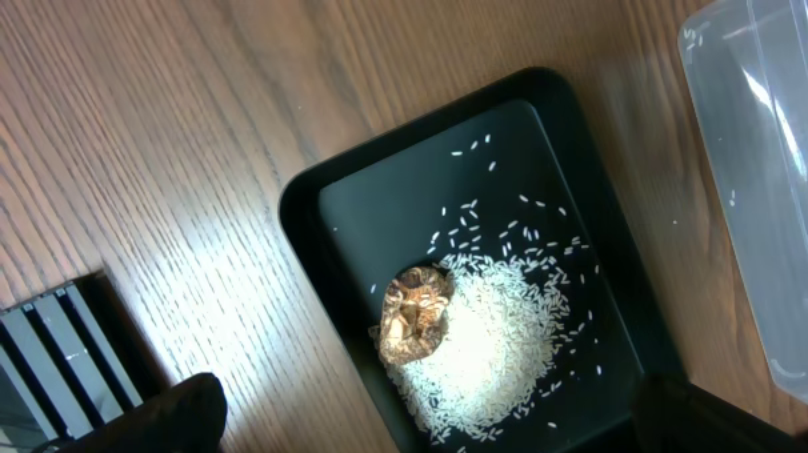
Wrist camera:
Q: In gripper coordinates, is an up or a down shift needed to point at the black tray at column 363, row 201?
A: down
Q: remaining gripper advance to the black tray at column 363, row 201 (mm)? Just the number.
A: 196
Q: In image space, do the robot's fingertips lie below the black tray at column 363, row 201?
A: Yes.
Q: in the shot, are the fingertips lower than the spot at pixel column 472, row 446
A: No.
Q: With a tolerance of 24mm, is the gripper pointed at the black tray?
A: No.
